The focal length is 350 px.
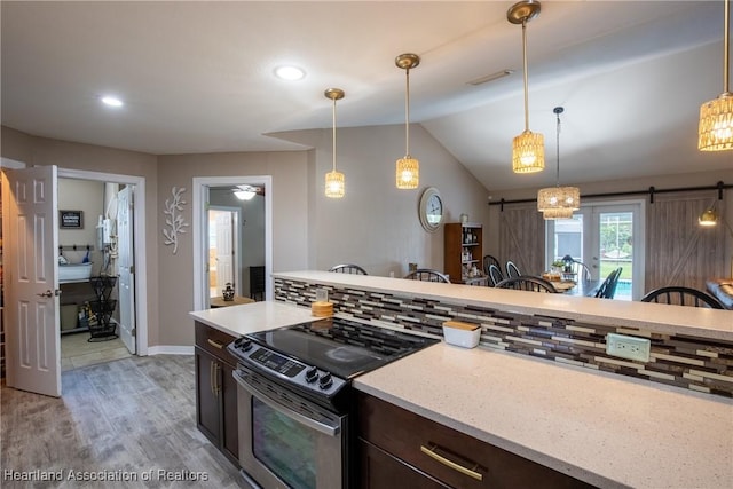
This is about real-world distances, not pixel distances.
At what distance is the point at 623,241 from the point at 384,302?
5.74m

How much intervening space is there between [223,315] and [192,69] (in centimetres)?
156

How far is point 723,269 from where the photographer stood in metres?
5.06

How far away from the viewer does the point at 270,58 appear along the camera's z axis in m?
2.04

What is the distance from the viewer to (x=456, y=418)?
3.28 ft

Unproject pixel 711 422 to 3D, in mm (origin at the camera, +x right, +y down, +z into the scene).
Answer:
(949, 488, 964)

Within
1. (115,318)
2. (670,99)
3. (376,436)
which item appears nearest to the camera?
(376,436)

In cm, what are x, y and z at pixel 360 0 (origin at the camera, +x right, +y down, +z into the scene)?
(-3, -108, 155)

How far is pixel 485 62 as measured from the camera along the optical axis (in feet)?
7.44

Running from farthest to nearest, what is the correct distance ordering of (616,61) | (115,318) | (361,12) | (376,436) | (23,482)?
1. (115,318)
2. (616,61)
3. (23,482)
4. (361,12)
5. (376,436)

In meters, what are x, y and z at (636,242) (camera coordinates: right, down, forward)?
(4.41, -0.04, 5.73)

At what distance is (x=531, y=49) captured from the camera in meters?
2.13

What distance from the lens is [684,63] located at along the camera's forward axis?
3576 mm

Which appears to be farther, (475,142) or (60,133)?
(475,142)

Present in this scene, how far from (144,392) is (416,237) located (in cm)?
373

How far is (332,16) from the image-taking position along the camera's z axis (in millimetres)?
1664

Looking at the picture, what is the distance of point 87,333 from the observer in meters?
4.99

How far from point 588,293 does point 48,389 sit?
586cm

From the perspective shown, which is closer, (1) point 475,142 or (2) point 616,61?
(2) point 616,61

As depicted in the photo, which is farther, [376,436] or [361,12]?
[361,12]

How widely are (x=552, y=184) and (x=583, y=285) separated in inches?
85.1

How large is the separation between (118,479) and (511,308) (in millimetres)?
2406

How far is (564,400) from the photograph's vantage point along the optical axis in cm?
110
